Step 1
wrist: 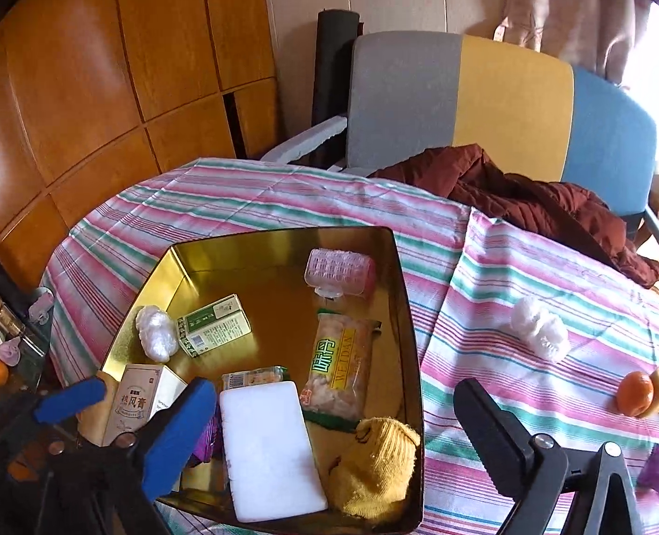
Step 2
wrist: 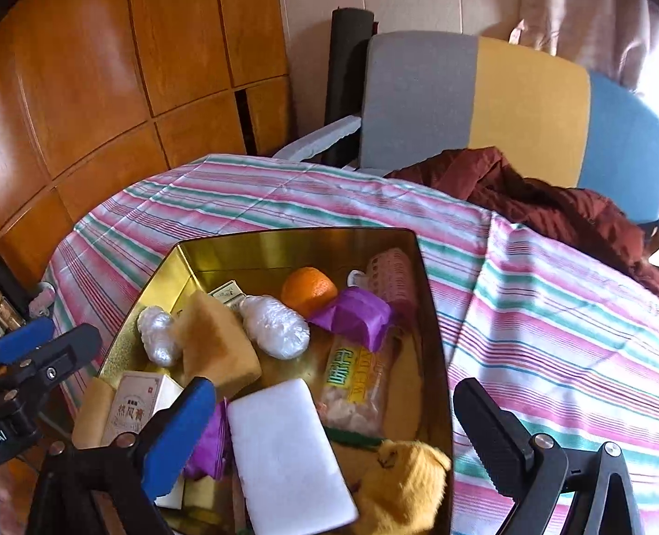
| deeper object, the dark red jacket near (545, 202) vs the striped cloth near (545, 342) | the dark red jacket |
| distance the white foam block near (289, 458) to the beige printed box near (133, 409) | 120mm |
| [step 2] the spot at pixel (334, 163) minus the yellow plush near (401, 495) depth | 955mm |
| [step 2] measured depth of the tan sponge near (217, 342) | 189mm |
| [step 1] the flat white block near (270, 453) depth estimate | 144mm |
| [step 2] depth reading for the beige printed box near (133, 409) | 149mm |
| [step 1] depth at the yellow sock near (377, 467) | 122mm |
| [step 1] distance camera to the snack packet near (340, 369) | 211mm |
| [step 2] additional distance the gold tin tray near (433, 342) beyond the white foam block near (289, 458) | 62mm |
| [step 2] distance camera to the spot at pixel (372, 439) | 162mm |
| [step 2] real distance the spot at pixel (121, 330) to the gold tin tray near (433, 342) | 273mm |
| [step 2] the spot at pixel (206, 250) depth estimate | 318mm |
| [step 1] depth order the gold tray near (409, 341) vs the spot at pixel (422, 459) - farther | the gold tray near (409, 341) |
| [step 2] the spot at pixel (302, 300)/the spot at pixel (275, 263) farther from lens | the spot at pixel (275, 263) |
